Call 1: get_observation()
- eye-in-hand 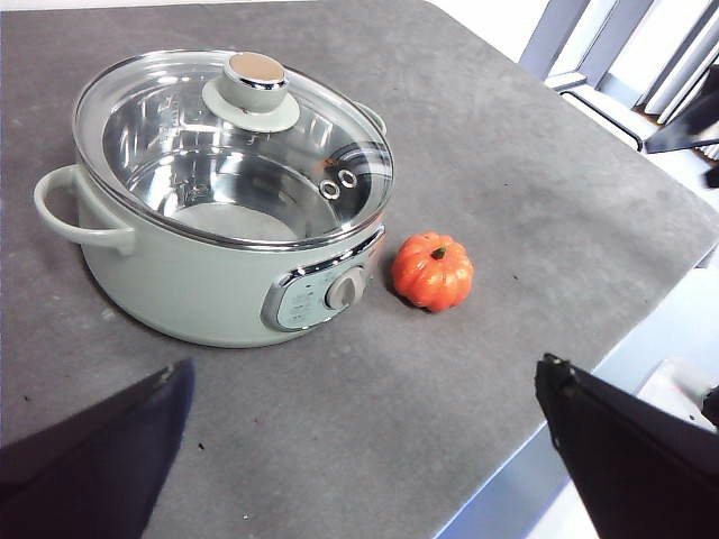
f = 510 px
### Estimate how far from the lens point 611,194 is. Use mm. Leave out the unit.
797

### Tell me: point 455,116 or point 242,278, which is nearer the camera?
point 242,278

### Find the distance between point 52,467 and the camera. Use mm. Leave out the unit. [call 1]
80

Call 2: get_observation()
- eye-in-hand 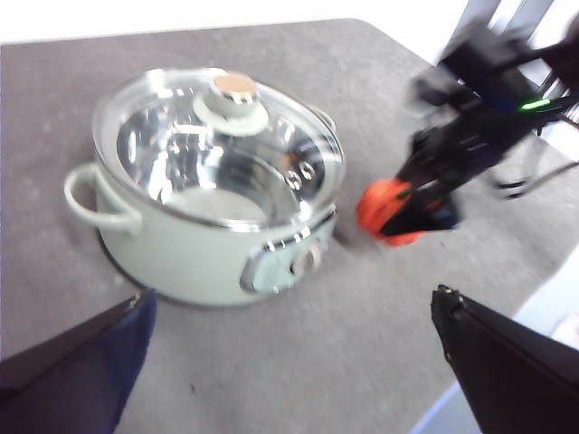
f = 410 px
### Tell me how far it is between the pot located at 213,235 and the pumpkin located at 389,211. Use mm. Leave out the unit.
216

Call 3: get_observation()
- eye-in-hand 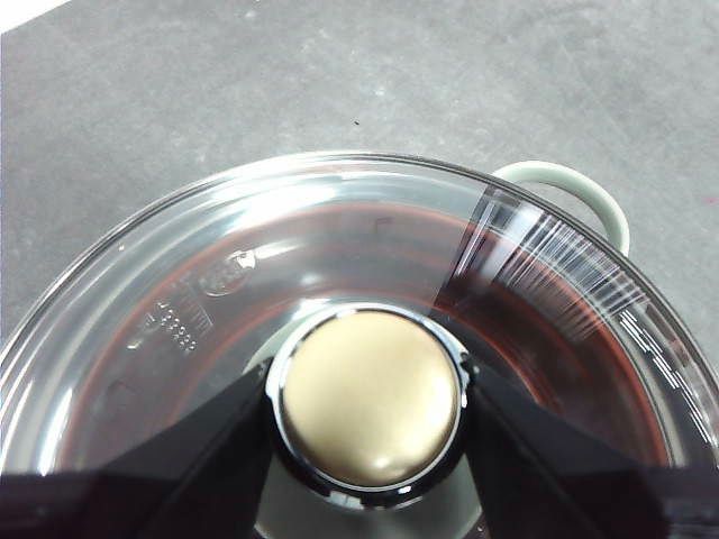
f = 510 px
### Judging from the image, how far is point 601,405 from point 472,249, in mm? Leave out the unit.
77

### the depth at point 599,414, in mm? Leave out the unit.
194

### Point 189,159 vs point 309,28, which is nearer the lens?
point 189,159

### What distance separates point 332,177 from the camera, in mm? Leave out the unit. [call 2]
414

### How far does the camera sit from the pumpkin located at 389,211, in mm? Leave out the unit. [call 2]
462

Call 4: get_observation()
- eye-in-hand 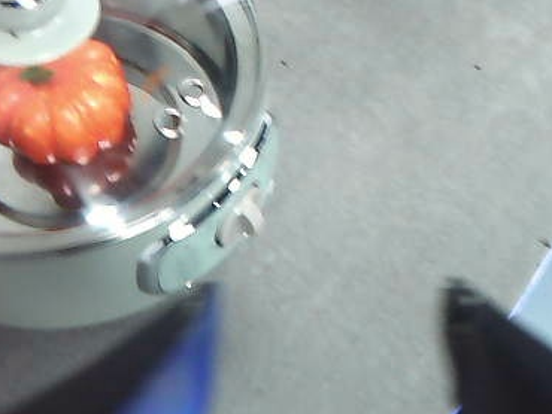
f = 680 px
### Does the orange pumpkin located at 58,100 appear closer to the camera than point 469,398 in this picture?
no

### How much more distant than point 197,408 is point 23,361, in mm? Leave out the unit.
325

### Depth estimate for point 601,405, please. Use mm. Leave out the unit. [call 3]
194

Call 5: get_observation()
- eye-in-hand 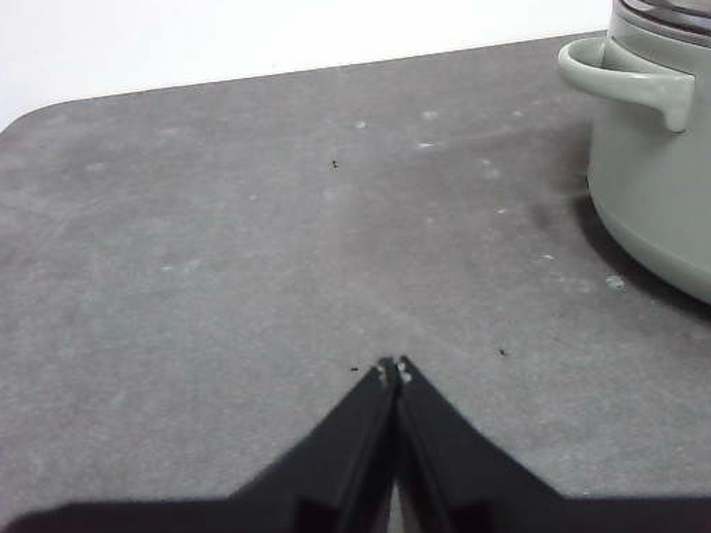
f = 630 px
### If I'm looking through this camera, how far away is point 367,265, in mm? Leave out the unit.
383

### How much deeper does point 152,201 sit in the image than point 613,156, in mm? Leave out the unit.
174

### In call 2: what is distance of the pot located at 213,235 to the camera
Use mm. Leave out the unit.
334

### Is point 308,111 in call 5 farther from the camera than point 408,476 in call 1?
yes

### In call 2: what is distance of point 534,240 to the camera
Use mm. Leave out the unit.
648

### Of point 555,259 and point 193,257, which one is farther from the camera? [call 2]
point 555,259

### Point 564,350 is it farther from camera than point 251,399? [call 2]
no

